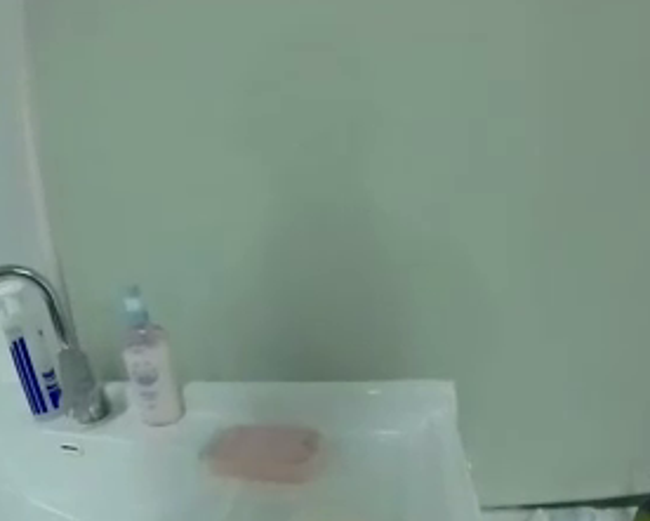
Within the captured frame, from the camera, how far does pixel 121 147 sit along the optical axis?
2.112ft

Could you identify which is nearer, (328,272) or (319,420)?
(319,420)

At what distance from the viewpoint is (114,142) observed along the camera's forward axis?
0.645 metres

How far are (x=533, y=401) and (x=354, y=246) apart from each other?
0.405 m

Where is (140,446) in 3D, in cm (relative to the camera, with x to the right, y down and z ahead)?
(-22.1, 21.9, 34.8)

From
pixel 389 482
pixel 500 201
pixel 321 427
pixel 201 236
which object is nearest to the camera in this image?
pixel 389 482

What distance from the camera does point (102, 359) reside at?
670 millimetres

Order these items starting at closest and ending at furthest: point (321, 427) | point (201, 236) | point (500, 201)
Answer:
point (321, 427)
point (500, 201)
point (201, 236)

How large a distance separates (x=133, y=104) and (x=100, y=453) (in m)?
0.634

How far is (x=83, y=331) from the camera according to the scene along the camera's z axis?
0.675 m

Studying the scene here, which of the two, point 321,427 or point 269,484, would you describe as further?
point 321,427

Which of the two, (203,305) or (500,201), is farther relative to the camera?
(203,305)

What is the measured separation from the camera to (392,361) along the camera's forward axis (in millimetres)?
599

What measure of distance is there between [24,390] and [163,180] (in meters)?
0.447

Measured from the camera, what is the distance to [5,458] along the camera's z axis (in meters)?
0.379

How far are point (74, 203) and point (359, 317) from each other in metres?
0.628

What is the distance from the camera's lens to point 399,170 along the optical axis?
0.588 m

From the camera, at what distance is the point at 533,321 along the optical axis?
572mm

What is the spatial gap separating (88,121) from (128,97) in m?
0.107

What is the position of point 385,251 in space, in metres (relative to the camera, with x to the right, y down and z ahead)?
(0.095, -0.016, 0.595)

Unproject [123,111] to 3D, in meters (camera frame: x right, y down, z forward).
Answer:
(-0.366, -0.314, 0.641)

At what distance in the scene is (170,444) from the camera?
1.148ft

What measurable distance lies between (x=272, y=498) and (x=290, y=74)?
2.027 feet
